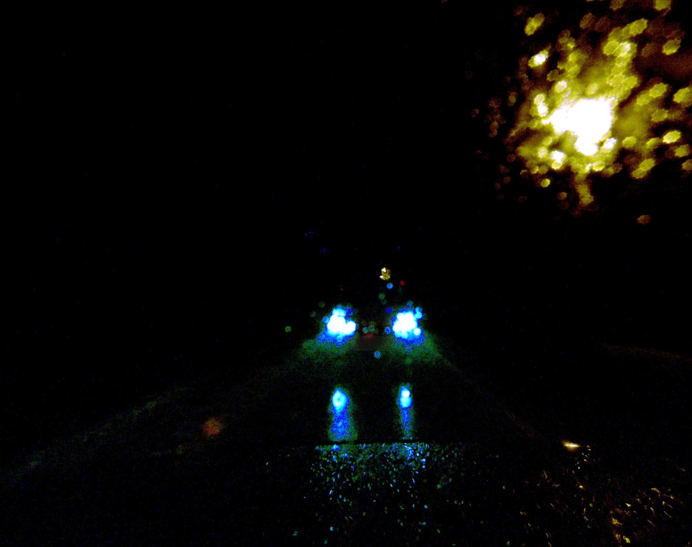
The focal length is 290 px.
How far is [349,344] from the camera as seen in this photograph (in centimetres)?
587

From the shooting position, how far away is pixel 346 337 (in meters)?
6.00

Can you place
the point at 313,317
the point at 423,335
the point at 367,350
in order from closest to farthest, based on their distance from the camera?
the point at 367,350
the point at 423,335
the point at 313,317

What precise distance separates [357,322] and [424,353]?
2263 mm

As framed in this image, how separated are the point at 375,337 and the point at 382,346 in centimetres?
29

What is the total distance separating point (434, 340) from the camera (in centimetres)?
942

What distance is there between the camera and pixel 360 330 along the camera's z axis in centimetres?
594

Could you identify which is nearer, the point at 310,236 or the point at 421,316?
the point at 421,316

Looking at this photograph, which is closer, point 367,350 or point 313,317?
point 367,350

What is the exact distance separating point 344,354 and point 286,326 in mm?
8233

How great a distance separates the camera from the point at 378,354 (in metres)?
6.01

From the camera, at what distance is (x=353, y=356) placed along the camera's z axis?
5880 millimetres

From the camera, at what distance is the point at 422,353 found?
289 inches

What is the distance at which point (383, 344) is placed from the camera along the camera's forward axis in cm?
585

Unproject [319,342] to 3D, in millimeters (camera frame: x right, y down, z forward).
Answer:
(-877, 2277, 9662)

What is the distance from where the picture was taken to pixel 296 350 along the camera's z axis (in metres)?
8.43

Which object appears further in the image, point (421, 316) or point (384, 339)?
point (421, 316)

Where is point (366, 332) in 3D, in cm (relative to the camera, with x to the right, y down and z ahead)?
(42, 120, 592)

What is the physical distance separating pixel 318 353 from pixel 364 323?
2.42 metres

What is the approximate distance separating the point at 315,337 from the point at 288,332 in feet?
6.16

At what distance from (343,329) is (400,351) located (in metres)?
1.27

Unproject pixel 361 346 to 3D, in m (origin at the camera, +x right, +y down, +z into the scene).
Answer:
(0.31, 1.49, 5.94)

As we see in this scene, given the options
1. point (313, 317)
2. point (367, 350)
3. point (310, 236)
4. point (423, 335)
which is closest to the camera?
point (367, 350)
